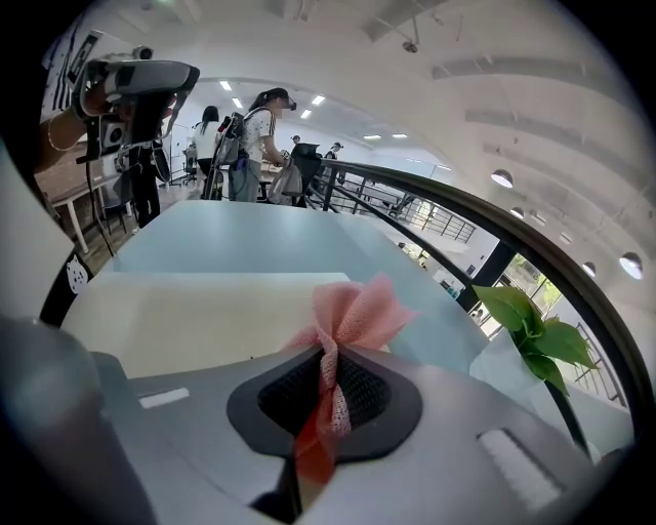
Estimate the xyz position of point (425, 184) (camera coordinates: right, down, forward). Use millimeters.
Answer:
(381, -321, 492)

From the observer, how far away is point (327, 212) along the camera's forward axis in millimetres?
664

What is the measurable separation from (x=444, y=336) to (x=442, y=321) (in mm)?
43

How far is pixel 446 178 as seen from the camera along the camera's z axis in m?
4.055

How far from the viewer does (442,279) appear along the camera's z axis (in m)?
6.537

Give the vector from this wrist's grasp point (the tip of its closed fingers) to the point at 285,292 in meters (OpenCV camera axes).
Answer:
(-0.056, -0.014, 0.128)

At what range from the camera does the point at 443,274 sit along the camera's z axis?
259.34 inches

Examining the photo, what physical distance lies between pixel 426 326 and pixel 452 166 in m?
5.384

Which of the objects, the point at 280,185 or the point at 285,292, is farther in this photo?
the point at 280,185

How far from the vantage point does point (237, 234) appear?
1.129ft

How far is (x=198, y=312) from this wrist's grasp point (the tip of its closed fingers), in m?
0.171

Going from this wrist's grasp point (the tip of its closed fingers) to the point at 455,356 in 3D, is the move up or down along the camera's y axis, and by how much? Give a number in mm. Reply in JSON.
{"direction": "down", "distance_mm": 99}

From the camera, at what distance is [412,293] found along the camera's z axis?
0.324 m

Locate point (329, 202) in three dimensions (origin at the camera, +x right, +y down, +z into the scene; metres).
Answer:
(0.032, -0.656, 1.486)

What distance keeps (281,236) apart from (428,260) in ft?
28.293

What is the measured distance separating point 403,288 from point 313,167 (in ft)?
5.434

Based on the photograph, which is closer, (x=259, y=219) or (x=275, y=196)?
(x=259, y=219)

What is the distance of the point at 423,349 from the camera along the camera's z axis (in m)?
0.204

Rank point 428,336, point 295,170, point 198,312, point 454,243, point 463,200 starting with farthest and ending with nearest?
point 454,243, point 295,170, point 463,200, point 428,336, point 198,312

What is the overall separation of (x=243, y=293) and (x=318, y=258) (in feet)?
0.590

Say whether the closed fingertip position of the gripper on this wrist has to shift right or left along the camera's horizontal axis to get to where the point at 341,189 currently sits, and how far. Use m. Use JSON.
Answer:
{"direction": "right", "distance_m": 0.134}

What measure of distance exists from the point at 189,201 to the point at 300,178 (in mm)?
1301

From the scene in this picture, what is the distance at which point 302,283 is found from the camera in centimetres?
25.9

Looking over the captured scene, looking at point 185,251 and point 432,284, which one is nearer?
point 185,251

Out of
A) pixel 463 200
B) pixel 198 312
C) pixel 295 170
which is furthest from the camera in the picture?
pixel 295 170

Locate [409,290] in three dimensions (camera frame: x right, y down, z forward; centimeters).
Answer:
(19.2, 5.3, 33.1)

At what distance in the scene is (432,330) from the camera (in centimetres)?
24.0
